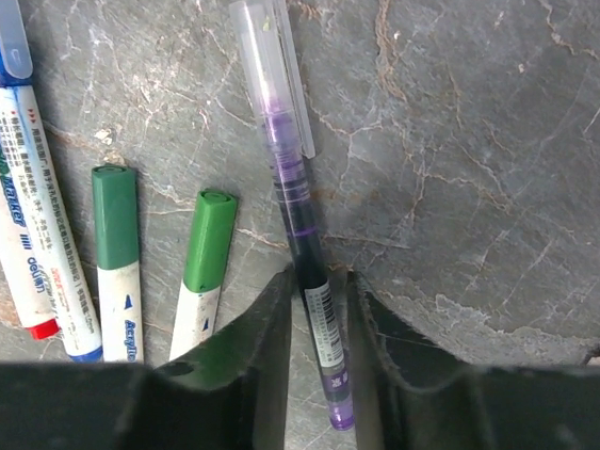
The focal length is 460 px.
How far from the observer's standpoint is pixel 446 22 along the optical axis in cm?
12.3

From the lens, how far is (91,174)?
13.9 centimetres

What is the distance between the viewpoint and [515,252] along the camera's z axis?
0.143m

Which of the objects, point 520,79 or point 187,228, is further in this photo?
point 187,228

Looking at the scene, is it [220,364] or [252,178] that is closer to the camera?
[220,364]

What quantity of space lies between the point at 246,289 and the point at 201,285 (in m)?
0.017

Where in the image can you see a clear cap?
[264, 46]

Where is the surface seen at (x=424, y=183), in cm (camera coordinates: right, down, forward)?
(3.8, -1.2, 13.8)

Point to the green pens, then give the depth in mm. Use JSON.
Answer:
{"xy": [115, 227], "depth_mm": 143}

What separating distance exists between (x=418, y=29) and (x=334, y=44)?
2.3 cm

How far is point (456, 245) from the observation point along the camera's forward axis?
144 millimetres

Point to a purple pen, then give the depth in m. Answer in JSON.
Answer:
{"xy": [296, 206], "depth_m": 0.135}

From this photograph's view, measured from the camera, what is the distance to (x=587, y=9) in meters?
0.119

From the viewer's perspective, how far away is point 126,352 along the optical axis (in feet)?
0.520

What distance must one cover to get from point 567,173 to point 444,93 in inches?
1.77

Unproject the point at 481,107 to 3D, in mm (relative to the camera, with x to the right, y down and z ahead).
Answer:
(52, -34, 130)

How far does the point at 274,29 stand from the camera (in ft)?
0.403

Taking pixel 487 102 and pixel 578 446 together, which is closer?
pixel 578 446

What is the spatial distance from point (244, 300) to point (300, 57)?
0.080 m

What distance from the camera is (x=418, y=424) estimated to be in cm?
4.5
